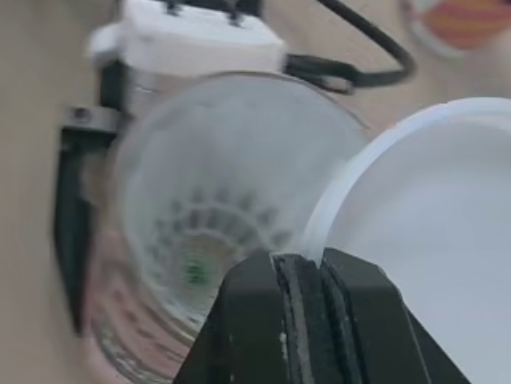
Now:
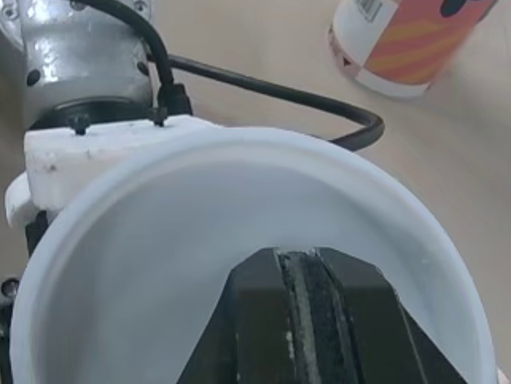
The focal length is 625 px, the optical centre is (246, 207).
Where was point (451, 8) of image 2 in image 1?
out of view
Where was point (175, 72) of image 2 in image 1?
out of view
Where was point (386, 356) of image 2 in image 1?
on the gripper
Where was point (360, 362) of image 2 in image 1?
on the gripper
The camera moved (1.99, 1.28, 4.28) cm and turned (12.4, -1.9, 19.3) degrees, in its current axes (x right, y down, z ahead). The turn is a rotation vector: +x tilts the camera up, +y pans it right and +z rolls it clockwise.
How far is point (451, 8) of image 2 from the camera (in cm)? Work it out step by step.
In image 1: out of view, so can't triangulate
Depth by eye ≈ 27.7 cm
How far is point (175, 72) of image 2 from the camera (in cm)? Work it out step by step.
In image 1: out of view, so can't triangulate
Depth by eye ≈ 29.5 cm
